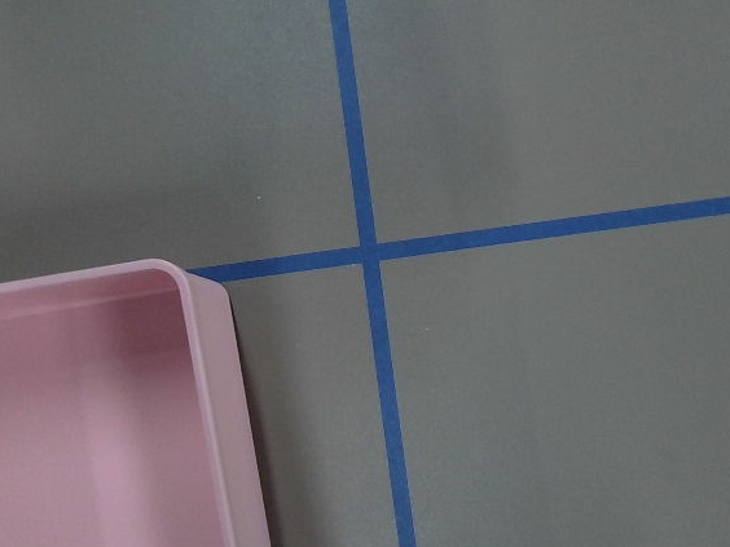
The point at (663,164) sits 35.3 cm from the camera.
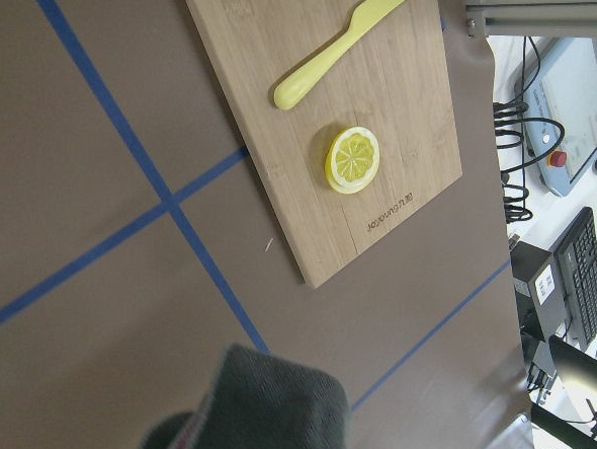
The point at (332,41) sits 41.3 cm from the camera.
